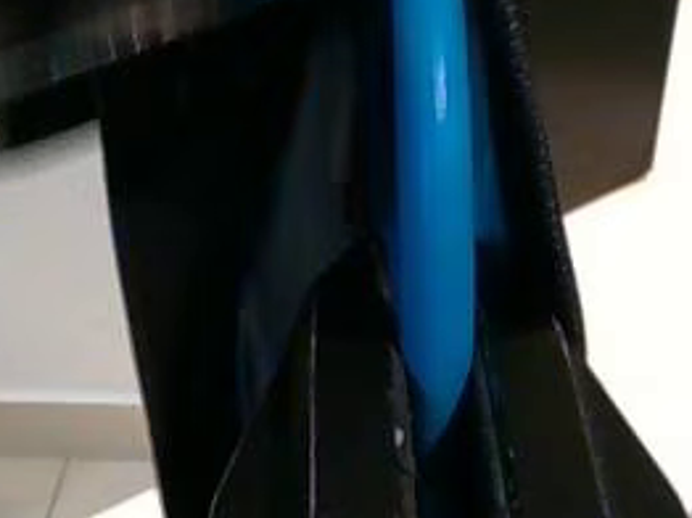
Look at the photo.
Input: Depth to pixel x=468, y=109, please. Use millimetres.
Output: 82 mm.
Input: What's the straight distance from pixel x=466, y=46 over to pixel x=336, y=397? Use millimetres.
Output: 29 mm.
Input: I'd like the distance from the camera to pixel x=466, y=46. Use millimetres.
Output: 84 mm.
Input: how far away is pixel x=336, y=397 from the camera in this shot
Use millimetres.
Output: 77 mm.
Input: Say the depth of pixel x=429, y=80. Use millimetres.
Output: 81 mm.
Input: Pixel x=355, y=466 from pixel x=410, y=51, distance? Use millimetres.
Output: 32 mm.
